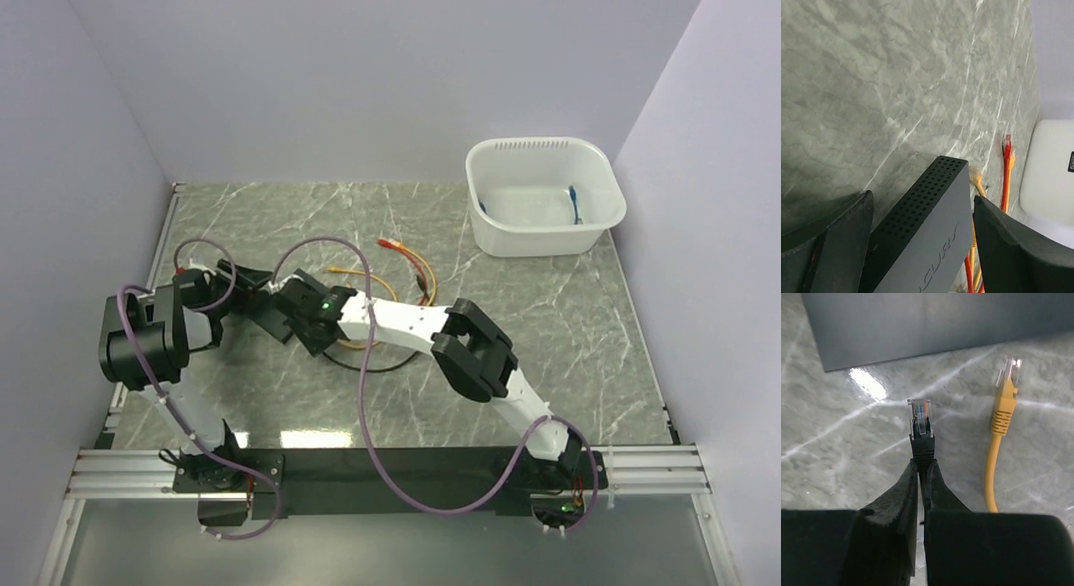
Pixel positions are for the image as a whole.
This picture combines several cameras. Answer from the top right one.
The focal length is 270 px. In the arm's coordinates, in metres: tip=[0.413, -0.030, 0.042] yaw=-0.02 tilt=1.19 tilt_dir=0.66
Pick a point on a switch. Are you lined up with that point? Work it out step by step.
Switch: pixel (921, 256)
Where the gripper would land if lowered straight down: (880, 190)
Gap right in the image ~ 0.004 m
Gap up in the image ~ -0.038 m
Image right, in the arm's axes = (cos(yaw), sin(yaw)) = (cos(-0.02), sin(-0.02)) = (1.000, -0.020)
Image up, in the arm's axes = (-sin(yaw), cos(yaw)) = (0.020, 1.000)
Move = gap right * image right + gap up * image up = 0.004 * (1.000, -0.020) + (-0.038) * (0.020, 1.000) = (0.003, -0.038) m
Target = tip + move = (0.413, -0.030) + (0.003, -0.038) = (0.416, -0.068) m
Distance to move = sqrt(0.003**2 + (-0.038)**2) = 0.038 m
Lined up (within 0.02 m)? 0.038 >= 0.02, so no
